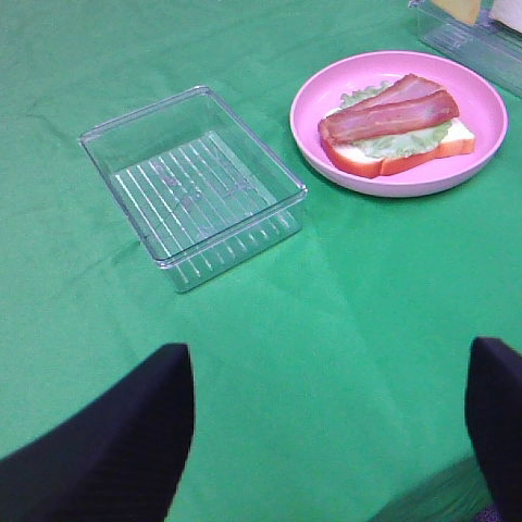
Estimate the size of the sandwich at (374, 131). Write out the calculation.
True size ~ 13.7 cm
Edges: (322, 146), (457, 108)
Apparent size = sqrt((457 - 322)**2 + (146 - 108)**2) = 140 px
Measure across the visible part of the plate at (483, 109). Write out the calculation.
True size ~ 20.7 cm
Edges: (290, 123), (507, 123)
Apparent size = 507 - 290 = 217 px
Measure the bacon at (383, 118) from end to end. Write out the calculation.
True size ~ 13.5 cm
Edges: (320, 132), (455, 104)
Apparent size = sqrt((455 - 320)**2 + (132 - 104)**2) = 138 px
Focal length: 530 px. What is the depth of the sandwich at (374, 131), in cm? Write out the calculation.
Distance = focal length * true size / apparent size = 530 * 13.7 / 140 = 51.9 cm
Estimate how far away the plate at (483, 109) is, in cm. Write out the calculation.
Distance = focal length * true size / apparent size = 530 * 20.7 / 217 = 50.6 cm
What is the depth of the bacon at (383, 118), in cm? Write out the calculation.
Distance = focal length * true size / apparent size = 530 * 13.5 / 138 = 51.8 cm
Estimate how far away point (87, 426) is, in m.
0.08
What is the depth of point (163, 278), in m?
0.44
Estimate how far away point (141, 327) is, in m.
0.41
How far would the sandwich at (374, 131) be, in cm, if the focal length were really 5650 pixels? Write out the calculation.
Distance = focal length * true size / apparent size = 5650 * 13.7 / 140 = 552.9 cm
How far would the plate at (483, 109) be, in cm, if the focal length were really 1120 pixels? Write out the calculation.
Distance = focal length * true size / apparent size = 1120 * 20.7 / 217 = 106.8 cm
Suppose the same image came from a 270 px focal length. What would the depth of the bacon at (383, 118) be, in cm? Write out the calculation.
Distance = focal length * true size / apparent size = 270 * 13.5 / 138 = 26.4 cm
